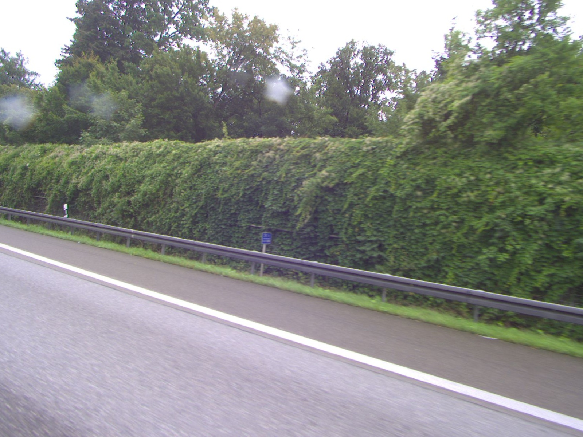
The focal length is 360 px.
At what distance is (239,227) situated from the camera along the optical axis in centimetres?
1337

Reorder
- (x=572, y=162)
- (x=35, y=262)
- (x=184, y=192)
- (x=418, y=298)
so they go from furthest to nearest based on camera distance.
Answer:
(x=184, y=192) > (x=418, y=298) > (x=572, y=162) > (x=35, y=262)

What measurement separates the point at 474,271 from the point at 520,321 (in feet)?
5.00

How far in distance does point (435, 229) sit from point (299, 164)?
4739 mm

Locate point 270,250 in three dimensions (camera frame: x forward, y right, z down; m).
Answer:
(12.78, -0.76, 1.10)

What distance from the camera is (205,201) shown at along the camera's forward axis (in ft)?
44.6

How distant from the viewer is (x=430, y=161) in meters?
10.2

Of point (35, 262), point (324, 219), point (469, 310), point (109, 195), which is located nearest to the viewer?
point (35, 262)

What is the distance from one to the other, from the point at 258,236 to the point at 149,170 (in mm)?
6059

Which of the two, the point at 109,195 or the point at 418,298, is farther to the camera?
the point at 109,195

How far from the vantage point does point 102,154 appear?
55.6ft

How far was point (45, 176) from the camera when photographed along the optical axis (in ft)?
62.1

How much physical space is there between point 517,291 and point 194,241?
9.15 m

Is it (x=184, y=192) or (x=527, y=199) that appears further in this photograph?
(x=184, y=192)

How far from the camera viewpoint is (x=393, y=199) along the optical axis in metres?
10.5

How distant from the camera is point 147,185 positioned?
589 inches

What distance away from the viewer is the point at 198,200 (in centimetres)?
1383

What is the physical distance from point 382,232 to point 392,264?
3.39ft

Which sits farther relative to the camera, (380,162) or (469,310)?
(380,162)

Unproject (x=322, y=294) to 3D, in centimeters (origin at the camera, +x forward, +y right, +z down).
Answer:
(889, 76, 182)

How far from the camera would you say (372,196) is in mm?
10619

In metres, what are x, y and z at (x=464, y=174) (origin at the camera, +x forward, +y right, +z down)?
(9.68, 4.49, -1.11)

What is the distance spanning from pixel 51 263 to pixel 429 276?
385 inches
